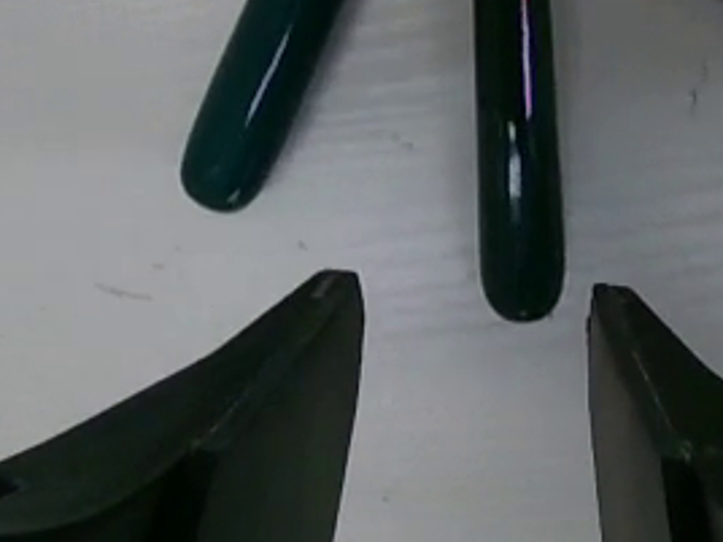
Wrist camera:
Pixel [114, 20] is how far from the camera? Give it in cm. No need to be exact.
Approx. 19 cm
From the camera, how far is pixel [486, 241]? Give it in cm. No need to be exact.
Approx. 19 cm
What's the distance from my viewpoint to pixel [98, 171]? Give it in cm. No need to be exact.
Approx. 21 cm
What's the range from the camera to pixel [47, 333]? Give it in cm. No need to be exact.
Approx. 23 cm
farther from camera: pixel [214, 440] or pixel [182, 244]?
Pixel [182, 244]
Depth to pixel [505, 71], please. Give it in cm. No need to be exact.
Approx. 17 cm
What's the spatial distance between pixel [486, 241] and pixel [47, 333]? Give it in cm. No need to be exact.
Approx. 9 cm
